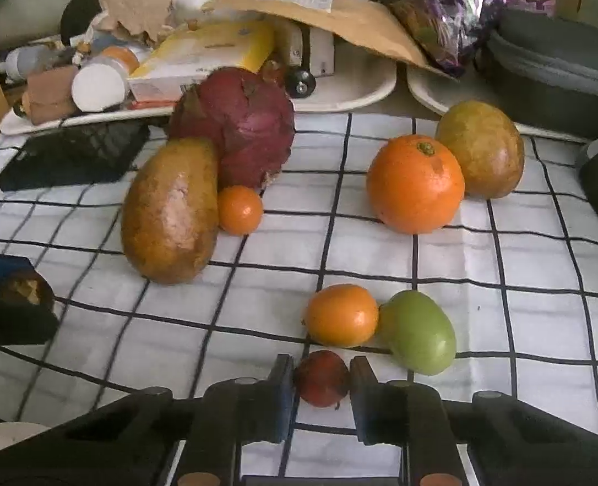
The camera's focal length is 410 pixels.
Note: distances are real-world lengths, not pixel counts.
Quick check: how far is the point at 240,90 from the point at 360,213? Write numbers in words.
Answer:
Ten centimetres
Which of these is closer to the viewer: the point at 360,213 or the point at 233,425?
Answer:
The point at 233,425
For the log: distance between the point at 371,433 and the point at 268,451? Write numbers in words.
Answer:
Seven centimetres
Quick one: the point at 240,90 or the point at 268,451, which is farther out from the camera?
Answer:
The point at 240,90
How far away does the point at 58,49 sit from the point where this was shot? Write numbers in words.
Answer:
Seventy-three centimetres
